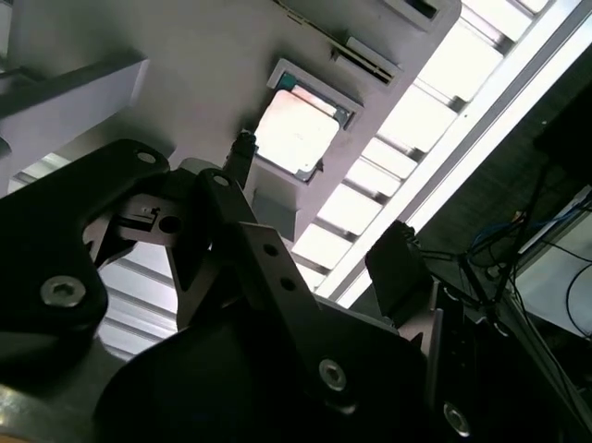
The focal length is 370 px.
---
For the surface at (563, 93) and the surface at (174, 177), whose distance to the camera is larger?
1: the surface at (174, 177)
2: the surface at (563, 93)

2

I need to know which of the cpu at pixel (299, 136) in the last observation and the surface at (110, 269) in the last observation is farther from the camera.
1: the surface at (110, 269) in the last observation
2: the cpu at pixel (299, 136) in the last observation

1

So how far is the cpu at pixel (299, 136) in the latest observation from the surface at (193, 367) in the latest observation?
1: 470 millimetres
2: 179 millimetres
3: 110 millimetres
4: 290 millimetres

2

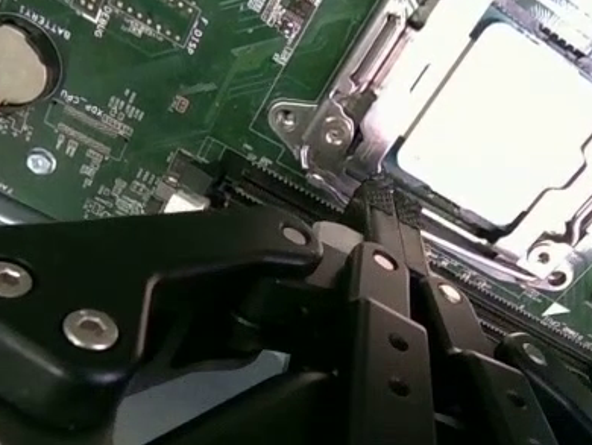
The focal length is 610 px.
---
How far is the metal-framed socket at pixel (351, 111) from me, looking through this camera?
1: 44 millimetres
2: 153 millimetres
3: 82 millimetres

2

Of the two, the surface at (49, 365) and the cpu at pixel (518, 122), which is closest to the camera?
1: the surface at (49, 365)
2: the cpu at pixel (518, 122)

1

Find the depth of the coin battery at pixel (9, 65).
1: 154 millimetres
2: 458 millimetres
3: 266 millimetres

1

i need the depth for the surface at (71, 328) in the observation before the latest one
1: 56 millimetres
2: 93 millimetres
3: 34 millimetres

1

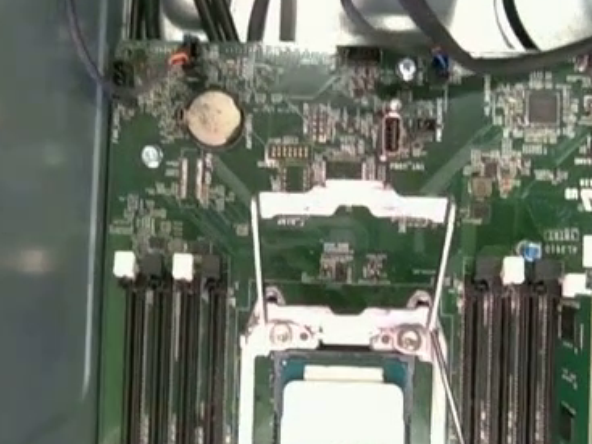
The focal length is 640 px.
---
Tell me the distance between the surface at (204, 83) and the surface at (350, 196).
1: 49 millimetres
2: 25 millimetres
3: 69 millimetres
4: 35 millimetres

3

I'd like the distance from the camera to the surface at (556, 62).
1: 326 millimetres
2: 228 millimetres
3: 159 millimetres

2

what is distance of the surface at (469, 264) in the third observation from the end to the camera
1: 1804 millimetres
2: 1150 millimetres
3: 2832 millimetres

2

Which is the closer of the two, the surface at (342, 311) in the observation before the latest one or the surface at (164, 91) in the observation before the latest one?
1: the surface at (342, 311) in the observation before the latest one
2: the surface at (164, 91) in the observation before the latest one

1

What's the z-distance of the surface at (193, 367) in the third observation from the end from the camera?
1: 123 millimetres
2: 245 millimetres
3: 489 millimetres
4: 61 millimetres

4

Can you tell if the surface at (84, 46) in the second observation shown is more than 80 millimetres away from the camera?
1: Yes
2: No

1

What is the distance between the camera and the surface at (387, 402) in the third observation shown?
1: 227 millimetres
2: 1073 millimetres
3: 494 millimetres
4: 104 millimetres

1

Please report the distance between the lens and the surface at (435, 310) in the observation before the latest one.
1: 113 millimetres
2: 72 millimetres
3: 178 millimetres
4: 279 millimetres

1

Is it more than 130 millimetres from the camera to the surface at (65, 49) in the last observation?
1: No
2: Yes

2

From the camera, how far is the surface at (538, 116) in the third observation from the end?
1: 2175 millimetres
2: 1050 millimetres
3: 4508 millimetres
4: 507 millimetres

2

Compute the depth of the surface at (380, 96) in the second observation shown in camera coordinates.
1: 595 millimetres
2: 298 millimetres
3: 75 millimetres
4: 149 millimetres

4

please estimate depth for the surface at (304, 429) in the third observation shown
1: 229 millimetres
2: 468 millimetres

1

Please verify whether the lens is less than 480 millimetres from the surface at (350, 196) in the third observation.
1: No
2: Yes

2

